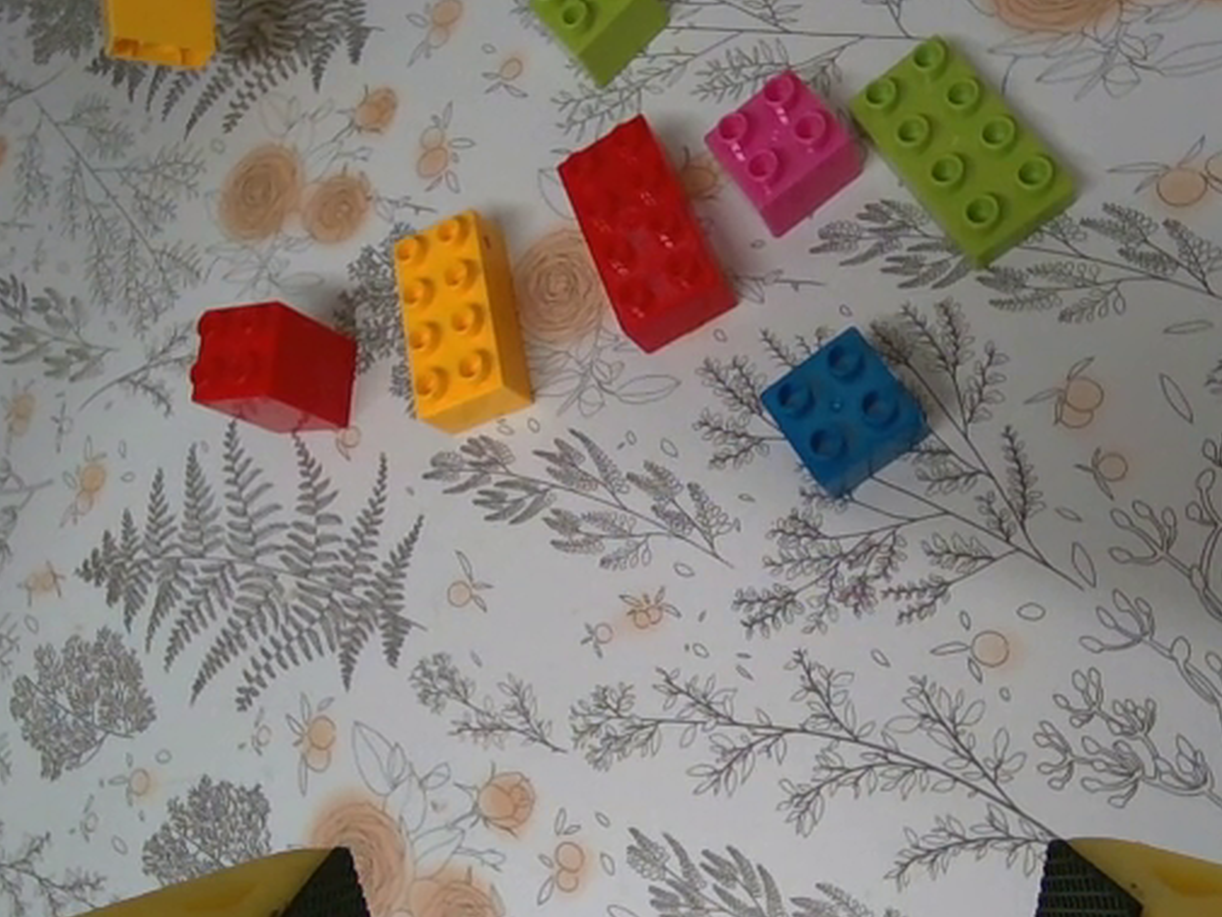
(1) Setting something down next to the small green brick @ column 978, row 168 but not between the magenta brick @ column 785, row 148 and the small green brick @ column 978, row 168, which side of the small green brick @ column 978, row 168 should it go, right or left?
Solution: Right
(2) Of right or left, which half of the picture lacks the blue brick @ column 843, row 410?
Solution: Left
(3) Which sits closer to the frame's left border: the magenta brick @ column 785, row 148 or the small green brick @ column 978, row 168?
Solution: The magenta brick
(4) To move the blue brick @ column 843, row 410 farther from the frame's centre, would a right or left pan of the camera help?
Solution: Left
